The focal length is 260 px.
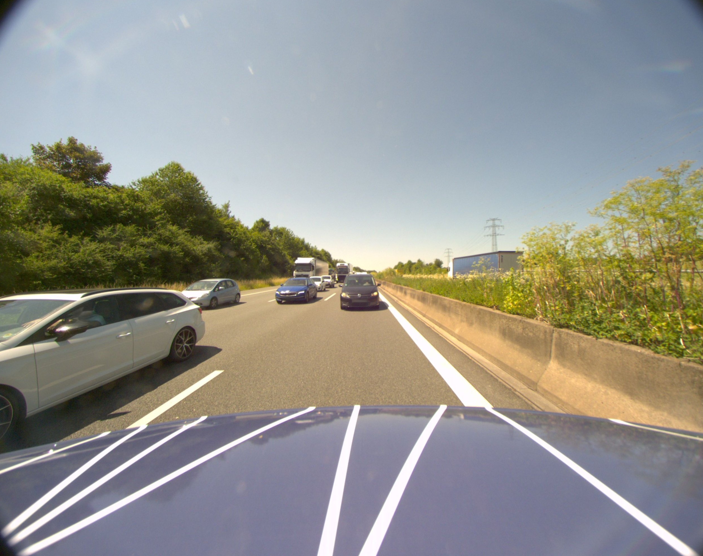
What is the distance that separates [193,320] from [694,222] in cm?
706

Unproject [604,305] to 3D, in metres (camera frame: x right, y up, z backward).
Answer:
(3.12, -0.34, -3.06)

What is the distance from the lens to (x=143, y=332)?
4096 millimetres

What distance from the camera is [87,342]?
10.7ft

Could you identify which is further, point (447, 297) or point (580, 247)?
point (447, 297)

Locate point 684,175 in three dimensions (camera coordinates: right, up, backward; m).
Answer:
(3.42, 1.05, -2.54)

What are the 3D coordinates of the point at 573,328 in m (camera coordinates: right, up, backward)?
(2.69, -0.61, -3.03)

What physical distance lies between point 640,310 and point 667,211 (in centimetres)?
118

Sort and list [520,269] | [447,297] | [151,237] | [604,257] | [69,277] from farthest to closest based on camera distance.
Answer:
[151,237] → [69,277] → [447,297] → [520,269] → [604,257]

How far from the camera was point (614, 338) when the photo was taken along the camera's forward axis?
8.14 feet

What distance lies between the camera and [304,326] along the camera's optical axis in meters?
8.50

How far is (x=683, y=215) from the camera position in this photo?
2.34 metres

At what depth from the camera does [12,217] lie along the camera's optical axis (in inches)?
516

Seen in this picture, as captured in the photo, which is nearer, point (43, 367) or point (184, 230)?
point (43, 367)

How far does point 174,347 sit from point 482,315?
5.94 m

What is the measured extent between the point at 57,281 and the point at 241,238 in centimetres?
2293

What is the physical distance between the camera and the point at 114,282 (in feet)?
59.6

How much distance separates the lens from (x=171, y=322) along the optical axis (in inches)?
185

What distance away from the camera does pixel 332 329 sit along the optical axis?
798 cm

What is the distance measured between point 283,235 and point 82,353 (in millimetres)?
74323

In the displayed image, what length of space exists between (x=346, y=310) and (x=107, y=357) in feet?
27.4

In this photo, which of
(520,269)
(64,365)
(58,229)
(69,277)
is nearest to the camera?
(64,365)

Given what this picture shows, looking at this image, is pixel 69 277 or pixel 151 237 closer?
pixel 69 277
